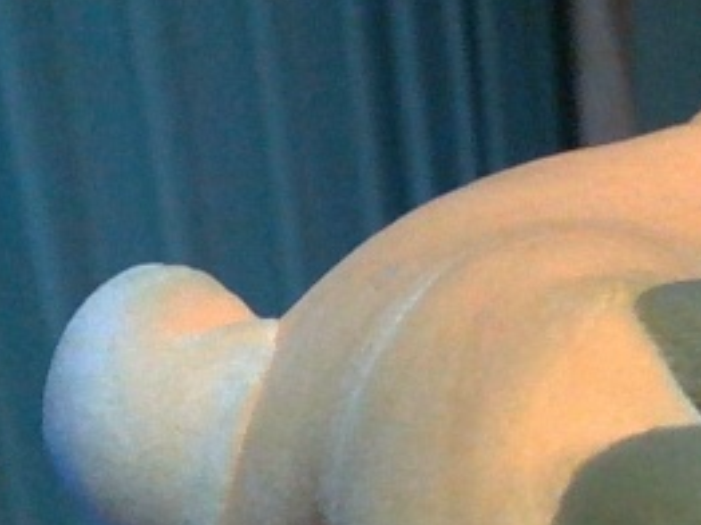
Operator: How far back from the lens is the point at (680, 229)? Roughly is fine.
Robot: 0.14 m
Operator: How much is the distance from the point at (474, 263) to the point at (646, 368)? Roughly is fine.
Robot: 0.03 m
Operator: please estimate depth for the point at (587, 320)
Roughly is fine.
Robot: 0.08 m
Operator: Of the two, the point at (694, 365) and the point at (490, 186), which one is farther back?
Robot: the point at (490, 186)
Operator: How much distance separates the camera from the point at (474, 263)? Roughly is fine.
Robot: 0.10 m
